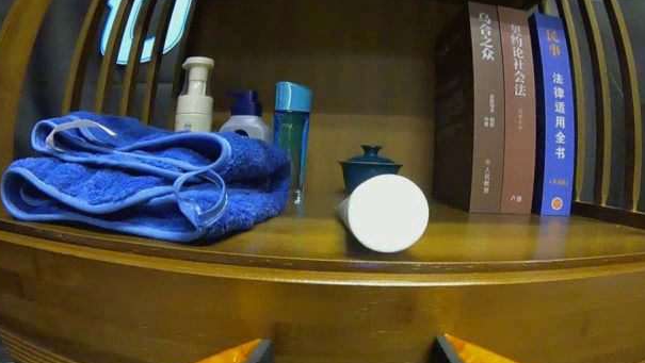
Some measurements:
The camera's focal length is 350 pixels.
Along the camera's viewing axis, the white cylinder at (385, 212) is fifteen centimetres out.
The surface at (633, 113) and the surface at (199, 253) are thirty-seven centimetres apart.
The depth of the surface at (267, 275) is thirteen centimetres.
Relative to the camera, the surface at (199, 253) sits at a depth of fifteen centimetres.
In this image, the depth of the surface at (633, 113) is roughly twenty-two centimetres.
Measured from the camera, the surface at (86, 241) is fifteen centimetres away.
